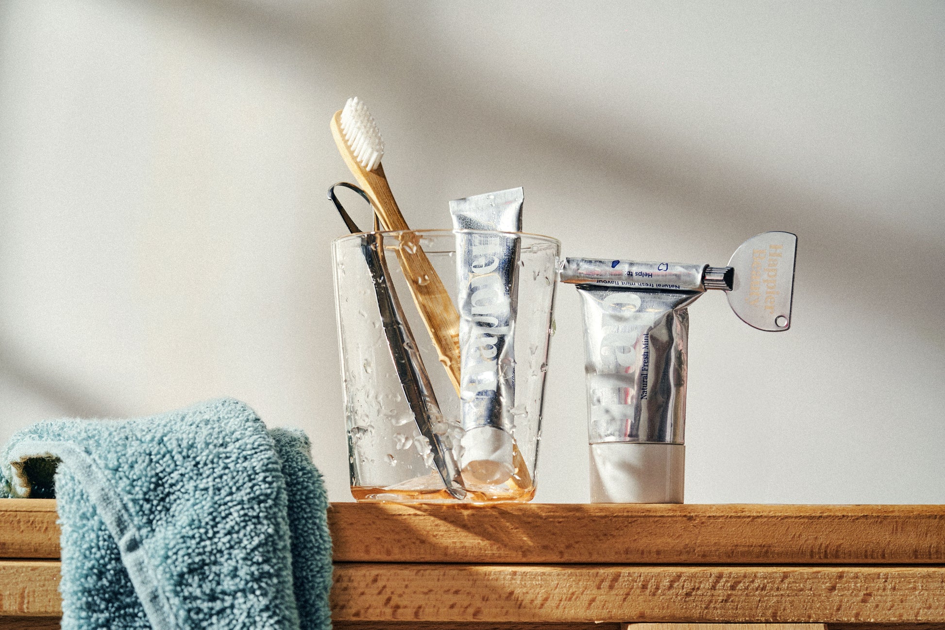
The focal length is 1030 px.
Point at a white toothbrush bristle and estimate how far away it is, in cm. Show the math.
Position in the image: (362, 133)
Opposite edges: (349, 98), (373, 169)
Size in pixels = sqrt((373 - 349)^2 + (169 - 98)^2) = 75 px
Actual size: about 3.2 cm
Distance from the camera = focal length * actual size / size in pixels = 1030 * 3.2 / 75 = 43.9 cm
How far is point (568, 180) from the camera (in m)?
0.586
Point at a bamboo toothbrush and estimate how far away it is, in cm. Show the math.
Position in the image: (413, 258)
Opposite edges: (345, 105), (524, 488)
Size in pixels = sqrt((524 - 345)^2 + (488 - 105)^2) = 423 px
Actual size: about 18.1 cm
Distance from the camera = focal length * actual size / size in pixels = 1030 * 18.1 / 423 = 44.1 cm
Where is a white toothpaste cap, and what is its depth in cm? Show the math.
Position in the image: (487, 456)
Opposite edges: (484, 426), (490, 485)
Size in pixels = sqrt((490 - 484)^2 + (485 - 426)^2) = 59 px
Actual size: about 2.4 cm
Distance from the camera = focal length * actual size / size in pixels = 1030 * 2.4 / 59 = 41.9 cm
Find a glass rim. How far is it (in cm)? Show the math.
Position in the image: (447, 232)
Opposite edges: (332, 239), (560, 241)
Size in pixels = sqrt((560 - 332)^2 + (241 - 239)^2) = 228 px
Actual size: about 9.5 cm
Distance from the camera = focal length * actual size / size in pixels = 1030 * 9.5 / 228 = 42.9 cm
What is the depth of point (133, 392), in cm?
59.2
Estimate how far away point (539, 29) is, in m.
0.592
